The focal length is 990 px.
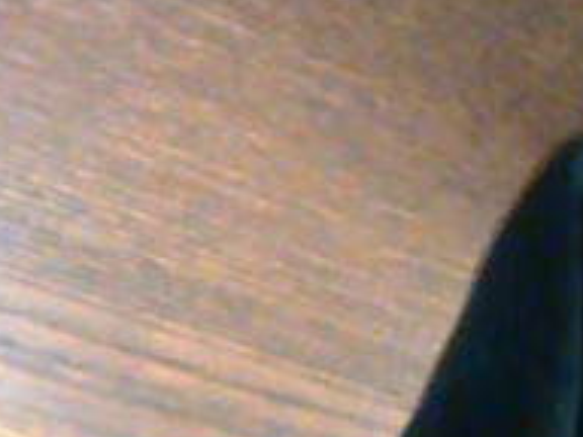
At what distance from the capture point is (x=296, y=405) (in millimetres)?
224

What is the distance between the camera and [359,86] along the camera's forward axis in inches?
8.16

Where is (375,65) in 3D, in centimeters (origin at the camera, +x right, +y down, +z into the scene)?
(1.8, -3.1, 20.6)

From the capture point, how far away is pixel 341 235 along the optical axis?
214 millimetres

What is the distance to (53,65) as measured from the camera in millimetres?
216

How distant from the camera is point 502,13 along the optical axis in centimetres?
20.0

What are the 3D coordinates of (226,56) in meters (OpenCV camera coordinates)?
(-0.012, -0.032, 0.210)

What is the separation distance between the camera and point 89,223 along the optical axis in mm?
222

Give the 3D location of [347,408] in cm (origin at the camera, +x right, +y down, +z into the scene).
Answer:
(1.3, 4.3, 22.2)

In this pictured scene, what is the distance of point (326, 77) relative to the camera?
20.8 centimetres

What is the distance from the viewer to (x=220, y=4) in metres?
0.21

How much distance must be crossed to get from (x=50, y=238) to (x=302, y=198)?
55 millimetres

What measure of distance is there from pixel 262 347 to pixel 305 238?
1.06 inches

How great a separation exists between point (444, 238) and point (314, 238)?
28 millimetres

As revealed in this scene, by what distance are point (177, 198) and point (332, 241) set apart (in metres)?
0.03

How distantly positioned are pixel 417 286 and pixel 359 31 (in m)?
0.06

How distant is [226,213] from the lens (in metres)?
0.22
